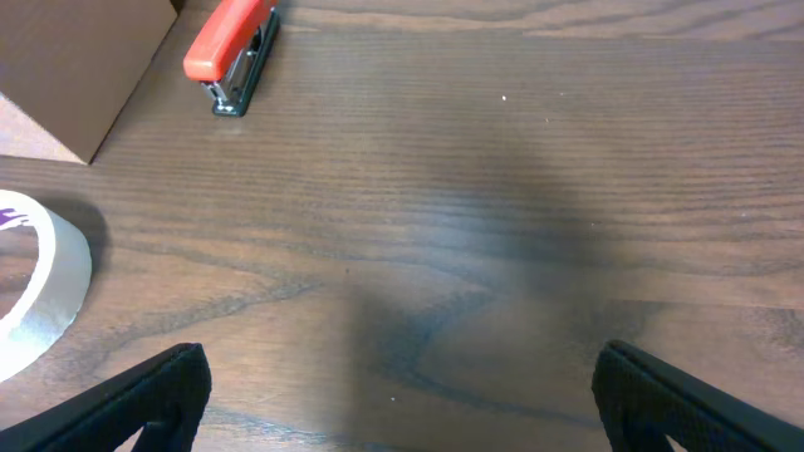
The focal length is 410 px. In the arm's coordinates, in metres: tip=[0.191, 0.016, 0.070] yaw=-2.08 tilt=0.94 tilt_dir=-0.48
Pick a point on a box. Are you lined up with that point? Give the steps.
Box: at (79, 44)
Spot straight below the gripper: (405, 407)
Error right in the image ≈ -0.174 m
Error up in the image ≈ 0.173 m
Image right, in the arm's axes = (cos(yaw), sin(yaw)) = (cos(-2.08), sin(-2.08)) = (-0.487, -0.873)
Image up, in the arm's axes = (-sin(yaw), cos(yaw)) = (0.873, -0.487)
Move = error right × image right + error up × image up = -0.174 × (-0.487, -0.873) + 0.173 × (0.873, -0.487) = (0.236, 0.068) m
New position = tip + move = (0.191, 0.016) + (0.236, 0.068) = (0.427, 0.084) m
Distance to move = √(0.236² + 0.068²) = 0.246 m
Lined up (within 0.02 m)? 0.246 ≥ 0.02, so no
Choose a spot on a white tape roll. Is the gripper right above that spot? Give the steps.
White tape roll: at (34, 324)
Spot straight below the gripper: (405, 407)
Error right in the image ≈ -0.158 m
Error up in the image ≈ 0.029 m
Image right, in the arm's axes = (cos(yaw), sin(yaw)) = (cos(-2.08), sin(-2.08)) = (-0.487, -0.873)
Image up, in the arm's axes = (-sin(yaw), cos(yaw)) = (0.873, -0.487)
Move = error right × image right + error up × image up = -0.158 × (-0.487, -0.873) + 0.029 × (0.873, -0.487) = (0.102, 0.124) m
New position = tip + move = (0.191, 0.016) + (0.102, 0.124) = (0.293, 0.140) m
Distance to move = √(0.102² + 0.124²) = 0.161 m
Lined up (within 0.02 m)? 0.161 ≥ 0.02, so no
